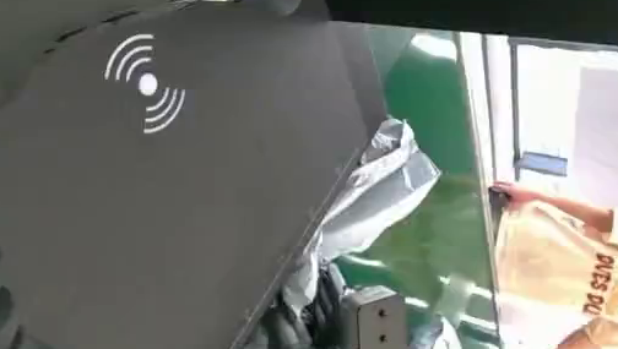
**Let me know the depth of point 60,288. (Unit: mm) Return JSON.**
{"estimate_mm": 264}

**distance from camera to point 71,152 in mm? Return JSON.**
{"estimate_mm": 253}

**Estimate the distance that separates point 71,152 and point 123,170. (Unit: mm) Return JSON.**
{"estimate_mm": 31}

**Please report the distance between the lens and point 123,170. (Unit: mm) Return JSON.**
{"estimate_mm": 279}

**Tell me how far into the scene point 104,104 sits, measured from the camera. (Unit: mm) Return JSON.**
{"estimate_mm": 260}

